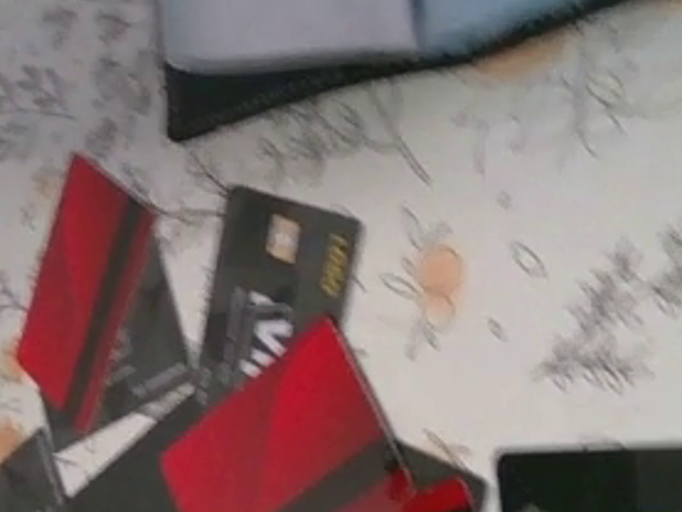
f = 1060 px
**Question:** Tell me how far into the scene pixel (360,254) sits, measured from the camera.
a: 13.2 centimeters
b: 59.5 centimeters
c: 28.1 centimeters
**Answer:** c

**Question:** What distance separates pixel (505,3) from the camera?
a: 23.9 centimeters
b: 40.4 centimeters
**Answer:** a

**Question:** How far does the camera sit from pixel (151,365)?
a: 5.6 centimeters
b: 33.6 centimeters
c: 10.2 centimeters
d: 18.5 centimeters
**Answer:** b

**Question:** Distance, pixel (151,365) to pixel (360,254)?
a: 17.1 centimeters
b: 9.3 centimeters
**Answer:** b

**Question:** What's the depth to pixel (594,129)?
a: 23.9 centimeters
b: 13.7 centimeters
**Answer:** a

